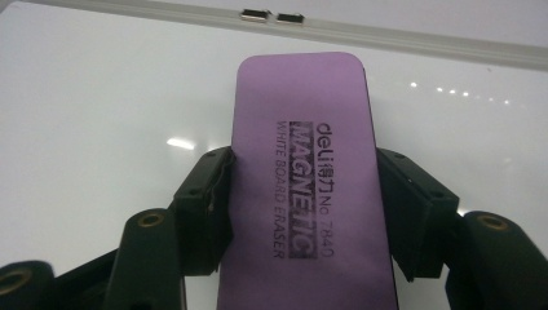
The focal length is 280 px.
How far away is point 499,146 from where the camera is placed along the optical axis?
141 mm

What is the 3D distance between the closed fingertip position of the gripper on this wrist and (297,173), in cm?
2.7

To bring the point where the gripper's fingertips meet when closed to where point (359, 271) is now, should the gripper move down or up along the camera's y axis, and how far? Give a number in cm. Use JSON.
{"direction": "down", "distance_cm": 2.5}

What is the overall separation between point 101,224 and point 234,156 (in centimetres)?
9.7

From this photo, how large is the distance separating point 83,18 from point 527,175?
30.0cm

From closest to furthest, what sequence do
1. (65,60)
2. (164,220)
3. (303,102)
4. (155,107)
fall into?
(164,220), (303,102), (155,107), (65,60)

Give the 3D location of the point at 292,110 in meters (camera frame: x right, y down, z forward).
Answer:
(0.006, -0.015, 0.093)

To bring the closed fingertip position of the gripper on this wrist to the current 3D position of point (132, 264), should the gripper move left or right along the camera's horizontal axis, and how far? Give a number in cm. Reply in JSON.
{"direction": "left", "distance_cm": 3.5}

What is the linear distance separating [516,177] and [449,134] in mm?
35

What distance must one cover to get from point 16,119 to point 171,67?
0.335 ft

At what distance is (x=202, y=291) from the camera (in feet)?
0.40

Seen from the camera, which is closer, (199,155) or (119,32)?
(199,155)

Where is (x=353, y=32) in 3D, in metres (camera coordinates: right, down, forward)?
(0.052, -0.079, 0.181)

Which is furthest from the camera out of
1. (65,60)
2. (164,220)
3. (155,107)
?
(65,60)

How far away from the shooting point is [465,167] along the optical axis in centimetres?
13.8

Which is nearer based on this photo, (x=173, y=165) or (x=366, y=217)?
(x=366, y=217)

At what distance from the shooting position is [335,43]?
178mm

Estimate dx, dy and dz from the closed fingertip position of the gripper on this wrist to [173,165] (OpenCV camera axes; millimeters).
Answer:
(-63, 0, 39)

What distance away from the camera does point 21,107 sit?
0.18 metres

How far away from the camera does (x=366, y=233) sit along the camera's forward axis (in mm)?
78

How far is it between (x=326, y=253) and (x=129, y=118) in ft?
0.47

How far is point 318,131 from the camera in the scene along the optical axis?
8.9 cm

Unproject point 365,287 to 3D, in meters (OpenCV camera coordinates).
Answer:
(0.024, 0.035, 0.073)

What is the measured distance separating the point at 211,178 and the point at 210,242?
1.6 centimetres

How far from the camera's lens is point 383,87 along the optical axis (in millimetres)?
162

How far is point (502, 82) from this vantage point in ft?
0.51

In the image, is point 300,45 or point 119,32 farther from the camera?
point 119,32
